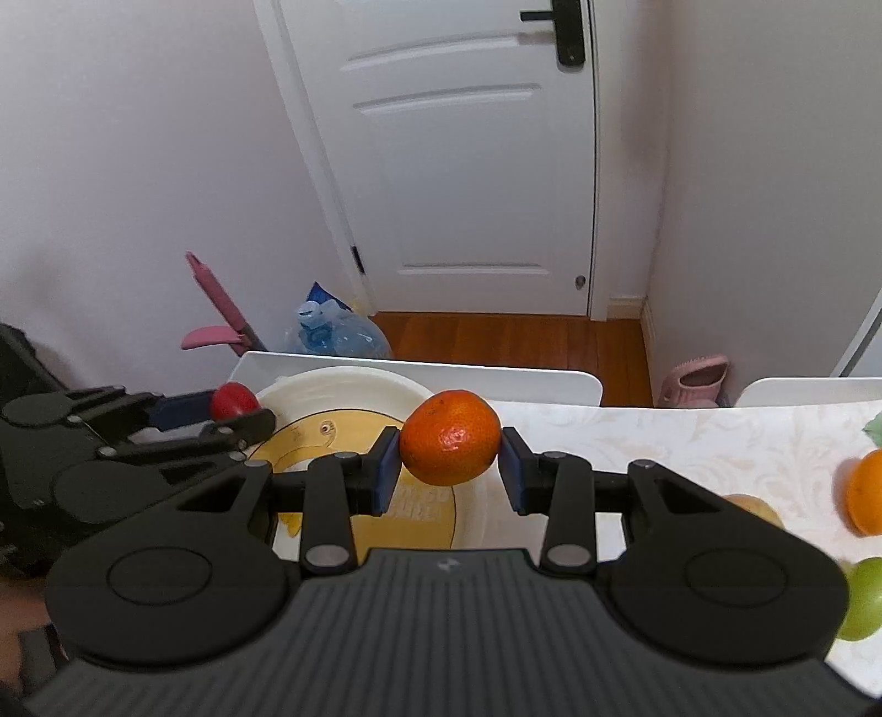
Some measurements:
In the camera view, does sliding the red fruit at pixel column 235, row 400 toward the mandarin at pixel column 451, row 437 mean moving it left or right?
Answer: Right
Using a heat-style depth colormap where near is light and far is dark, would the mandarin at pixel column 451, row 437 or the red fruit at pixel column 235, row 400 be the darker patch? Answer the red fruit at pixel column 235, row 400 or the mandarin at pixel column 451, row 437.
Answer: The red fruit
If some code reports x(the red fruit at pixel column 235, row 400) > x(the mandarin at pixel column 451, row 437) for this photo, which way across the image, left or right, does its x-axis run?
Answer: Left
With view-space z negative in front of the camera, would the red fruit at pixel column 235, row 400 or the mandarin at pixel column 451, row 437 have a z of smaller magnitude? Answer the mandarin at pixel column 451, row 437 or the red fruit at pixel column 235, row 400.
Answer: The mandarin
